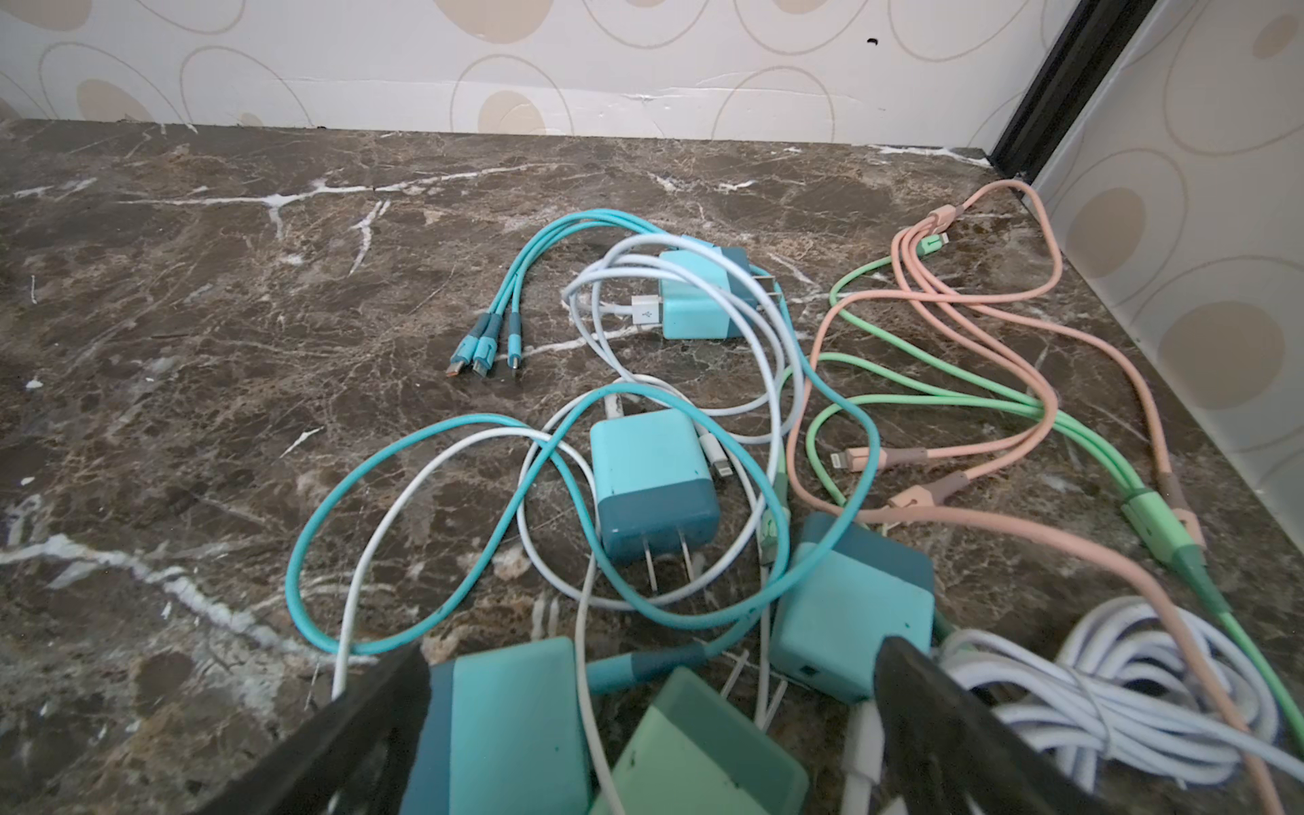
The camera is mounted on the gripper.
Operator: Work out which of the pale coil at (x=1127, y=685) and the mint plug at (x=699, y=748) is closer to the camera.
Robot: The mint plug.
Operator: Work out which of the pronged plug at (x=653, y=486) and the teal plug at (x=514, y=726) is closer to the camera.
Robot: The teal plug.
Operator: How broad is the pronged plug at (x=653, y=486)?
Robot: 40 mm.
